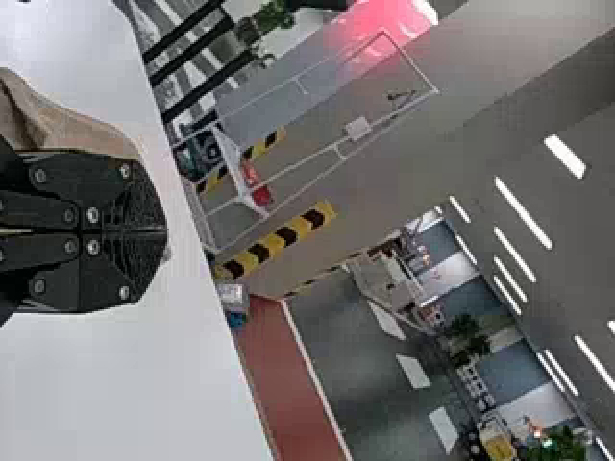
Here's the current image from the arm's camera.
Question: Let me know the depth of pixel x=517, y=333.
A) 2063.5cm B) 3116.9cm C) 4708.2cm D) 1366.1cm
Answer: D) 1366.1cm

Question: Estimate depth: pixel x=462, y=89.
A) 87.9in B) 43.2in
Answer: A) 87.9in

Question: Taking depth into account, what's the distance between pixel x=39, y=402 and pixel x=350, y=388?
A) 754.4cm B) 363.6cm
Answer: B) 363.6cm

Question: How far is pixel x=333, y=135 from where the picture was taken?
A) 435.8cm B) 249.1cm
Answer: B) 249.1cm

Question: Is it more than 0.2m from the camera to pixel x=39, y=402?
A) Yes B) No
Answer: A) Yes

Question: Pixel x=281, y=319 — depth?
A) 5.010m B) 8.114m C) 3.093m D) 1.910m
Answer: C) 3.093m

